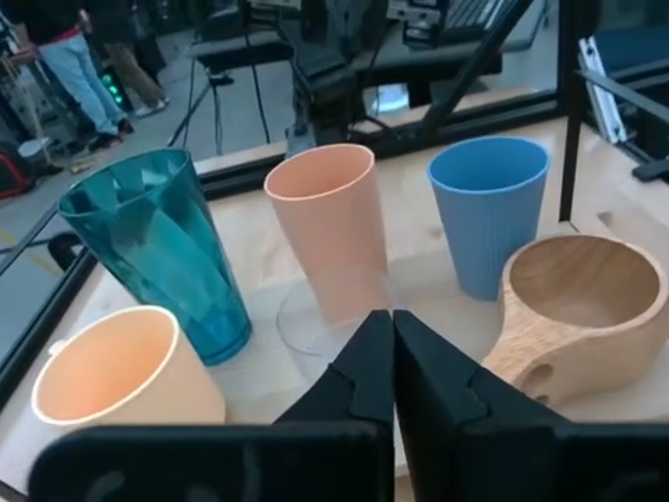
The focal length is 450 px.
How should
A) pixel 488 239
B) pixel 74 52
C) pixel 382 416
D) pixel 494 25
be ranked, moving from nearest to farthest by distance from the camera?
1. pixel 382 416
2. pixel 488 239
3. pixel 494 25
4. pixel 74 52

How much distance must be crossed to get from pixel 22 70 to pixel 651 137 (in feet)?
16.21

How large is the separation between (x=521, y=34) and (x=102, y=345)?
83.5cm

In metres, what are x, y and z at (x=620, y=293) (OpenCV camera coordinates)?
(0.183, 0.027, 0.280)

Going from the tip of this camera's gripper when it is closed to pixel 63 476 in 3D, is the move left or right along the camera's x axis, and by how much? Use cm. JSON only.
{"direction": "left", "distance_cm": 3.6}

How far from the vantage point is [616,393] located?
10.52 inches

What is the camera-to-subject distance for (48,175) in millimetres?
4153

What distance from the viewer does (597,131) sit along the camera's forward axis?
0.62 metres

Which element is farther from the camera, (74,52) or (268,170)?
(74,52)

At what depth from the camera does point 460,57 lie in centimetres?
84.5

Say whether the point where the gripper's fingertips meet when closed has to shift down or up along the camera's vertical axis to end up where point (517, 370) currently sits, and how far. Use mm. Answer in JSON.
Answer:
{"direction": "down", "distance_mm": 40}

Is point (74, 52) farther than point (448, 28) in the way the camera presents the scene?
Yes

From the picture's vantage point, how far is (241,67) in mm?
1139

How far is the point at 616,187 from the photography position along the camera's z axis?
1.651 ft

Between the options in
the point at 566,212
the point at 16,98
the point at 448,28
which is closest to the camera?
the point at 566,212

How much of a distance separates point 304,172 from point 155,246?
118 millimetres

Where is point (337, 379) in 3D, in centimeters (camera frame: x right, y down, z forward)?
(0.1, 2.0, 7.0)

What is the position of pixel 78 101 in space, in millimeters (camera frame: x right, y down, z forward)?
(-2274, -1332, 4081)

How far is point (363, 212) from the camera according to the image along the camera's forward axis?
29.8cm

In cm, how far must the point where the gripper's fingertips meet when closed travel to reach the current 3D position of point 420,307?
26.8

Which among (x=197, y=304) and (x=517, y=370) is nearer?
(x=517, y=370)

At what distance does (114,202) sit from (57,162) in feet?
15.20

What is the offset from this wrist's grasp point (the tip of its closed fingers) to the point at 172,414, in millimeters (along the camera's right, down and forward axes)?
(-107, 74, 152)

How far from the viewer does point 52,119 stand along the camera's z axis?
434.0 centimetres

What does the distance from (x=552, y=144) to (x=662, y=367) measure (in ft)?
1.40

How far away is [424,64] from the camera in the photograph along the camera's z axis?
87.7cm

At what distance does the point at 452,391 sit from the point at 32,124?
519.0cm
